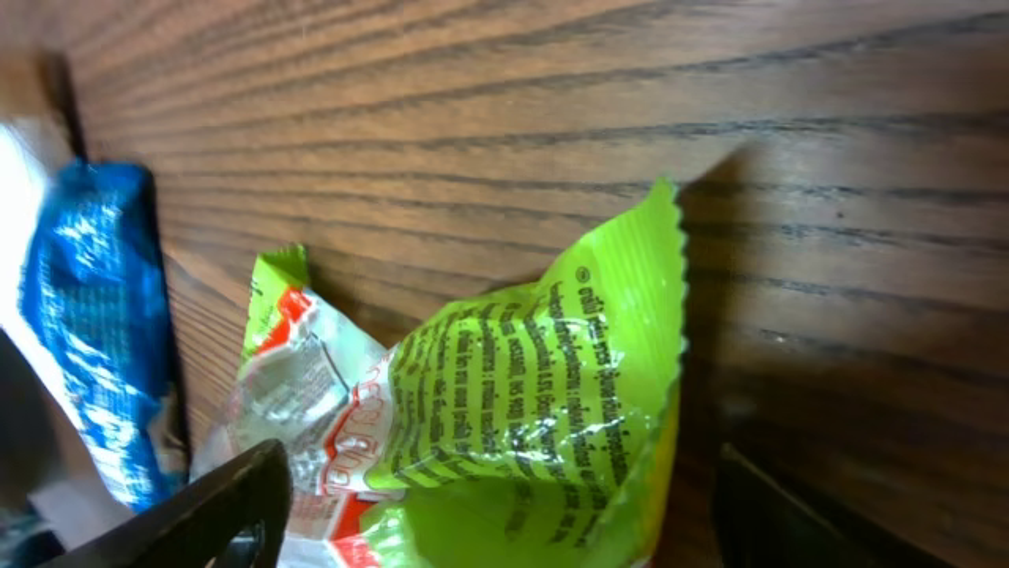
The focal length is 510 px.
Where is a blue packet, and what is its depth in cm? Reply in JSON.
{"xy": [92, 306], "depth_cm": 21.3}
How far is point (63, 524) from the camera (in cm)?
50.7
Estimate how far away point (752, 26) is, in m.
0.078
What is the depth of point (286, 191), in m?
0.158
